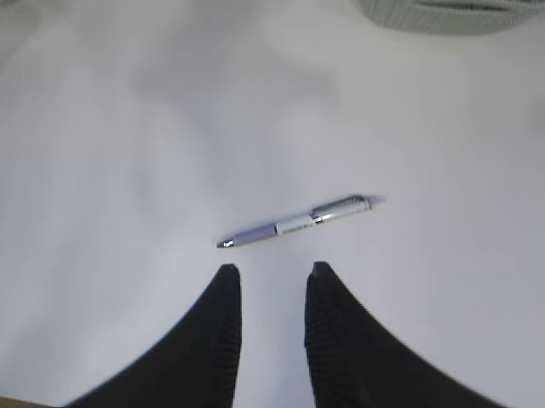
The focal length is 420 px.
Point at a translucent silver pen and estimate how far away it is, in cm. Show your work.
Position in the image: (354, 204)
Edge pixels: (218, 243), (381, 196)
Apparent size = √((381 - 218)² + (243 - 196)²) = 170 px
Real size ≈ 14.9 cm
Distance = focal length · real size / apparent size = 420 · 14.9 / 170 = 36.8 cm
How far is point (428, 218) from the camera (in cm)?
35.7
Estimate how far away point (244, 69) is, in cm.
37.6
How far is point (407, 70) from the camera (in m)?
0.36
